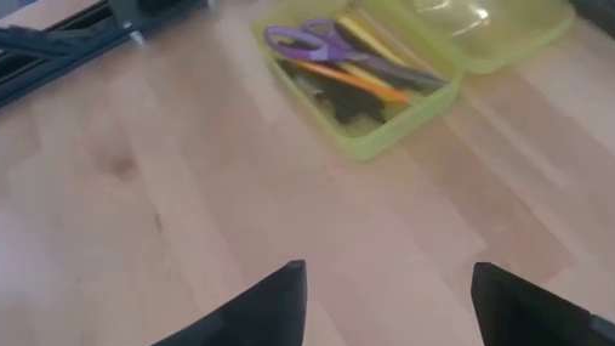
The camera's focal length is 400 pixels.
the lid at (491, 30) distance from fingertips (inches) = 15.9
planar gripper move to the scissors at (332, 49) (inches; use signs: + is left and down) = +1.4, -3.0
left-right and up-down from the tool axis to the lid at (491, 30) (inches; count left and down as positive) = -5.4, -3.7
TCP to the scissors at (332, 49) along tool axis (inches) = 14.7
